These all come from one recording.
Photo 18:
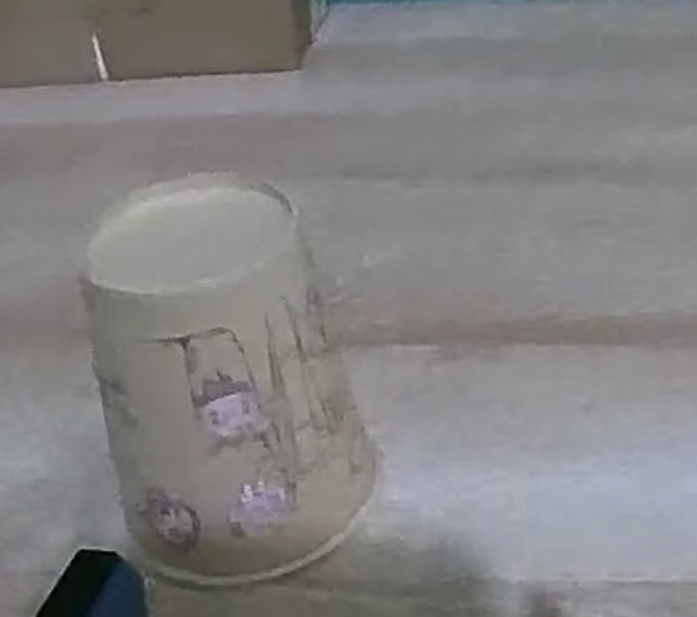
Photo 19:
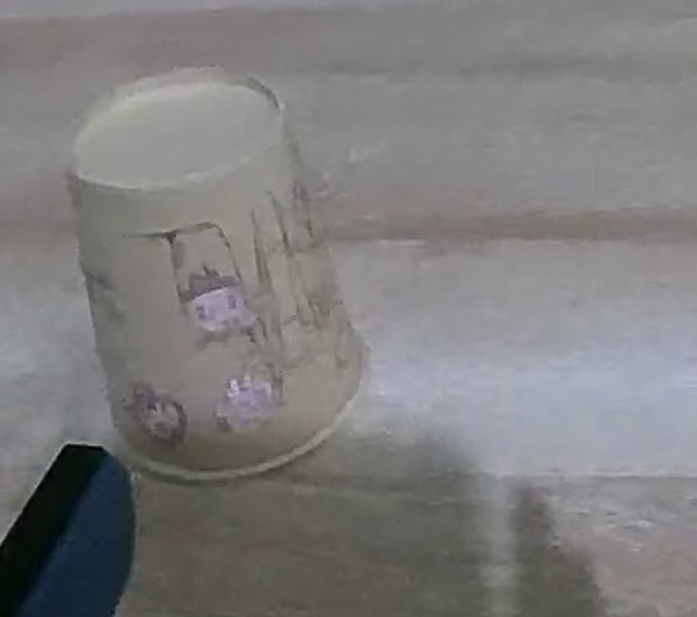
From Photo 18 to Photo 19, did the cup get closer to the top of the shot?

yes

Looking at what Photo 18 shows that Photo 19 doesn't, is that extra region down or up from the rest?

up

